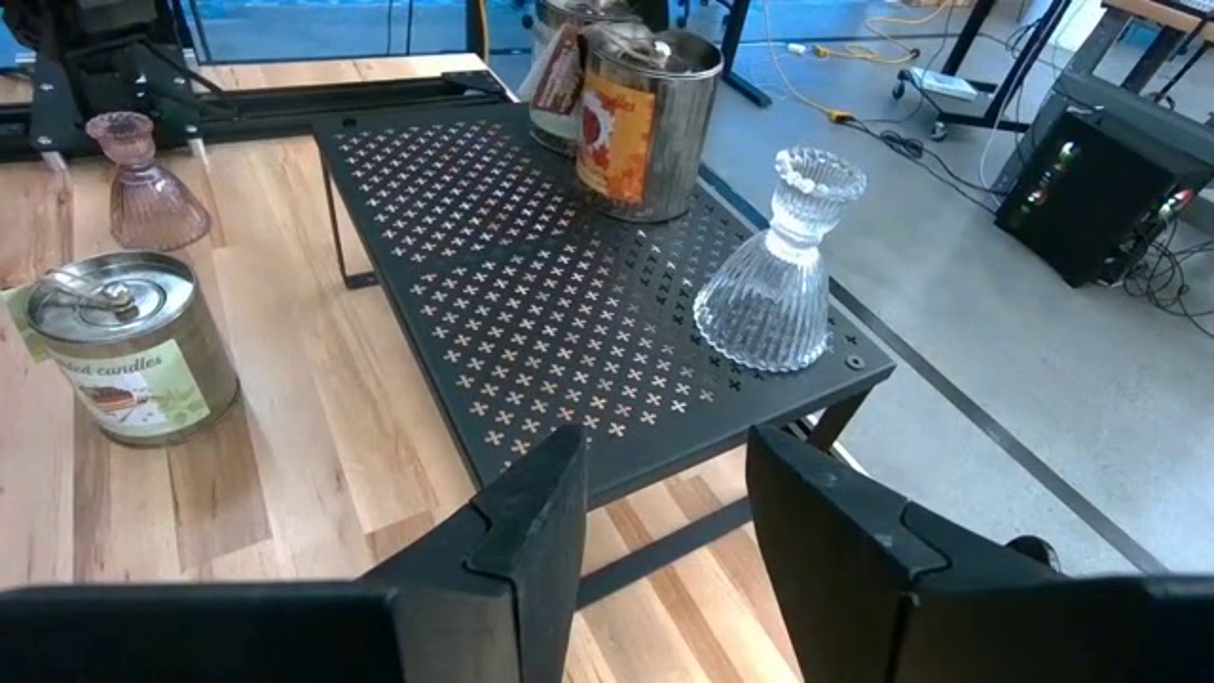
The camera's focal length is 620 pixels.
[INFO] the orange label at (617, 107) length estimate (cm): 6.1
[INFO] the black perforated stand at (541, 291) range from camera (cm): 30.9
